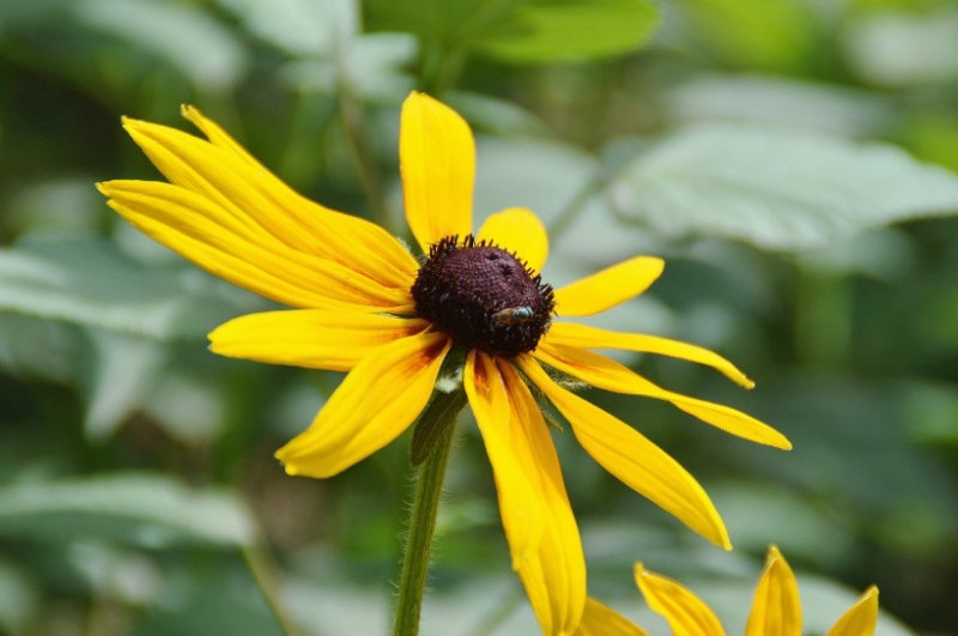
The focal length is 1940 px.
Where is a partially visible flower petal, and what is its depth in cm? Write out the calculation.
Location: (247, 250)
Edge pixels: (98, 186), (407, 310)
Size in the image = sqrt((407 - 98)**2 + (310 - 186)**2) = 333 px
Actual size ~ 3.6 cm
Depth = focal length * actual size / size in the image = 1940 * 3.6 / 333 = 21.0 cm
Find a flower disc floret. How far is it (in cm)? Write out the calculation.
Location: (483, 297)
Edge pixels: (422, 266), (546, 329)
Size in the image = sqrt((546 - 422)**2 + (329 - 266)**2) = 139 px
Actual size ~ 1.6 cm
Depth = focal length * actual size / size in the image = 1940 * 1.6 / 139 = 22.3 cm
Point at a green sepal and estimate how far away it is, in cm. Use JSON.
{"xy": [435, 423], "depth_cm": 20.8}
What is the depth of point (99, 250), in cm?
28.1
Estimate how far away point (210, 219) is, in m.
0.209
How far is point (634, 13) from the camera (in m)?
0.271
